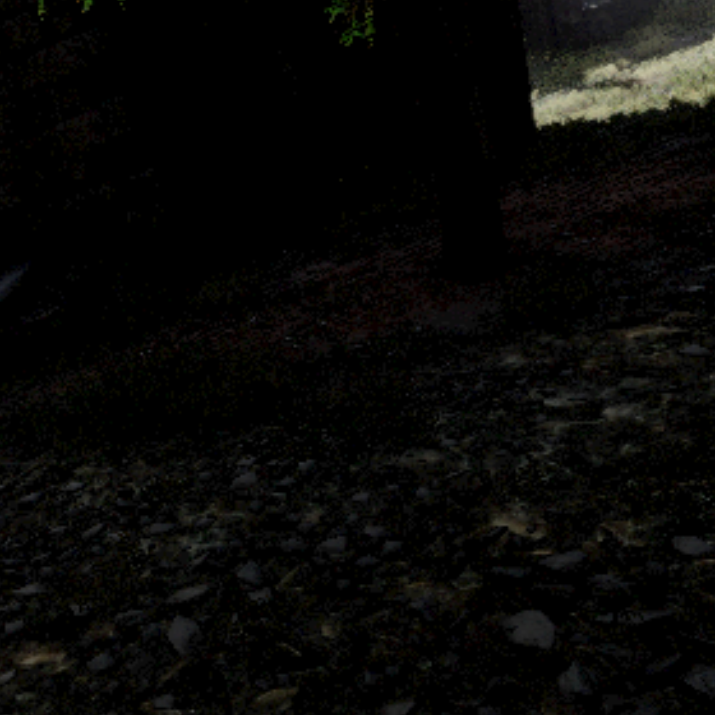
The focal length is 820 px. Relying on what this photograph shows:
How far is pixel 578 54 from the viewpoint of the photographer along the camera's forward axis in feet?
74.7

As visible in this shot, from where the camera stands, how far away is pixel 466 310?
6.58 m

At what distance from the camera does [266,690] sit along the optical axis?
2792mm

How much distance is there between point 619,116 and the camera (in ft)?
44.8

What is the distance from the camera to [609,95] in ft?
57.2

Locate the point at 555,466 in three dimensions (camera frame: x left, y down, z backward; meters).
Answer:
(-0.89, 0.55, -4.01)

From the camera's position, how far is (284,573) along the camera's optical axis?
3538 millimetres

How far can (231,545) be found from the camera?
3.80m

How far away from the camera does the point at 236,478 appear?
14.8ft

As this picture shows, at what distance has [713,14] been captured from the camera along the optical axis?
840 inches
